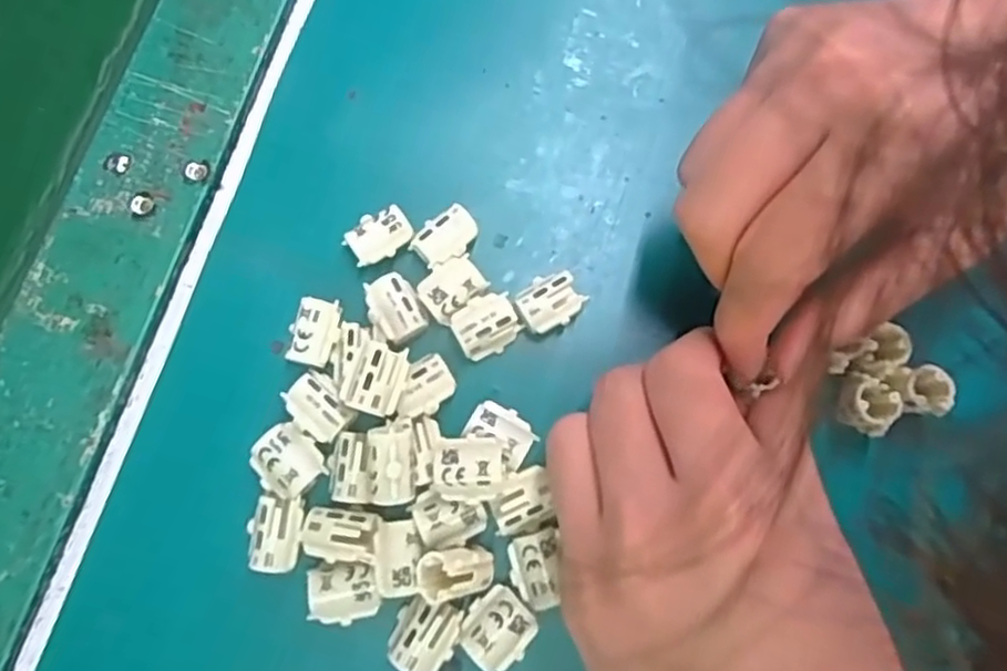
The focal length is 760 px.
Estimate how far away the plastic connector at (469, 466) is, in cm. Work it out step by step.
Endpoints: (432, 469), (507, 469)
Physical span ≈ 2.3 cm
Span in the image = 507 - 432 = 75 px
Distance from the camera = focal length · physical span / span in the image = 760 · 2.3 / 75 = 23.3 cm
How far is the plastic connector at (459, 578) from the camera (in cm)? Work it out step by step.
Endpoints: (416, 574), (494, 574)
Physical span ≈ 2.4 cm
Span in the image = 494 - 416 = 78 px
Distance from the camera = focal length · physical span / span in the image = 760 · 2.4 / 78 = 23.4 cm
